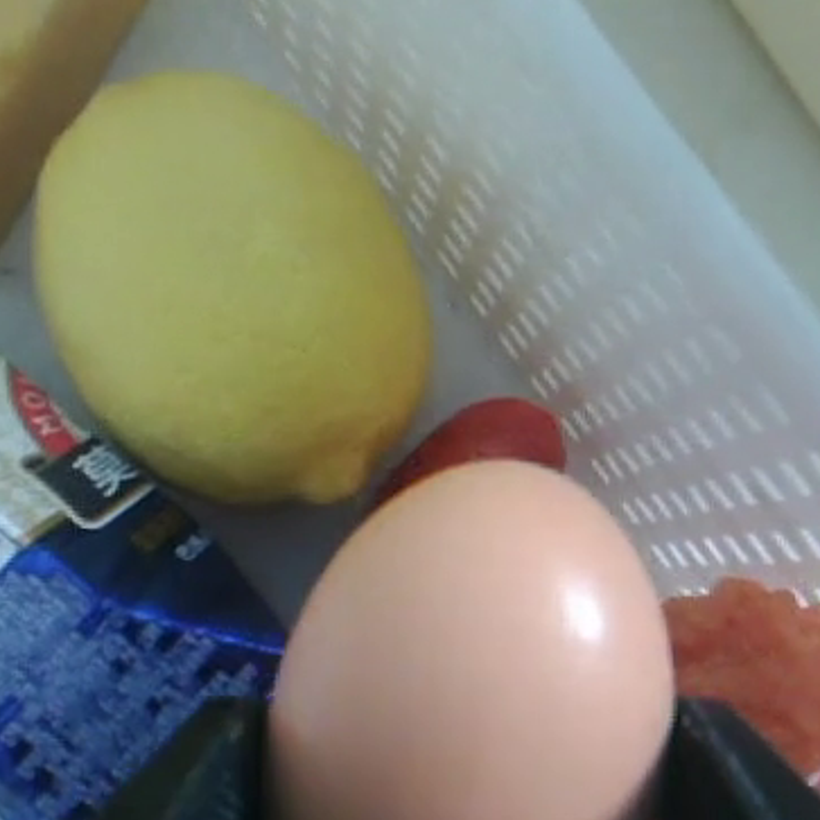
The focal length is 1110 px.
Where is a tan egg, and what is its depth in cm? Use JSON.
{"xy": [473, 712], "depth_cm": 9.6}
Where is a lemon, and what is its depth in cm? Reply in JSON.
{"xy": [231, 290], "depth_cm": 15.1}
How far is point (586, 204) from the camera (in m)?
0.143
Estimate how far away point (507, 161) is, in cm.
15.2
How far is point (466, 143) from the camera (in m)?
0.159
